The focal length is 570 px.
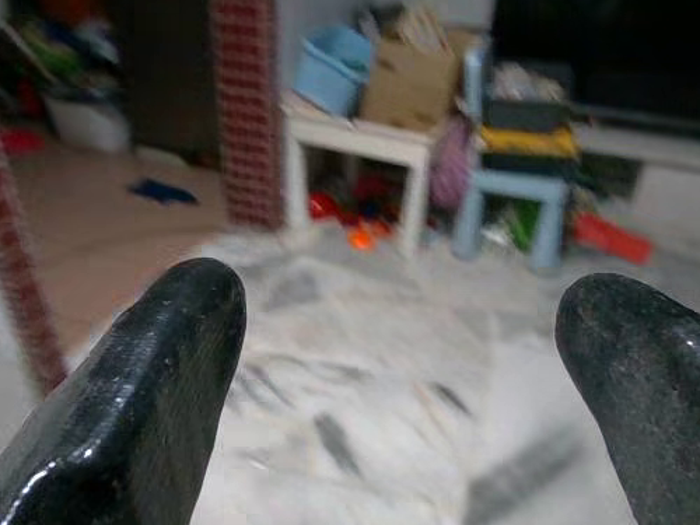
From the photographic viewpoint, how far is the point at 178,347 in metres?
0.071

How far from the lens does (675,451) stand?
70mm

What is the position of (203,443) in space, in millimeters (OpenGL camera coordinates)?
(-22, -27, -85)

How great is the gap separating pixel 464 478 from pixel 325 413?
310 millimetres

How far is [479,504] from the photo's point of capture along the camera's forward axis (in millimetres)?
1063

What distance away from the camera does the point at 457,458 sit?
3.748ft

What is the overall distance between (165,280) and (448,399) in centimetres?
123.9

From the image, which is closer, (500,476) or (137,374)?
(137,374)

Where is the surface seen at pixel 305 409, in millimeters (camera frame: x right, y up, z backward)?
(-95, -313, -1221)

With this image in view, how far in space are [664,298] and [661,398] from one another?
1.9cm

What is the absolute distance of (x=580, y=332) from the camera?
0.095m

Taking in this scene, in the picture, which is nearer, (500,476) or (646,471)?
(646,471)

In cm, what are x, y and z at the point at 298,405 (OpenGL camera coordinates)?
(-11.1, -30.6, -123.1)

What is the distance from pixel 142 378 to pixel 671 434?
6.4 cm

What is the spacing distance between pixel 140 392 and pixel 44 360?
3.514 feet

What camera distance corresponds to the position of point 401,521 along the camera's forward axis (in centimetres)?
103.0

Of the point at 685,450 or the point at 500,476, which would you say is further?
the point at 500,476

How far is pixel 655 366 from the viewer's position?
0.243 ft

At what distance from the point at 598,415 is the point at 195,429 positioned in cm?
6.1

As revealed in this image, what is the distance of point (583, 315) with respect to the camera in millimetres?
95

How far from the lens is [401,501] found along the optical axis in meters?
1.060
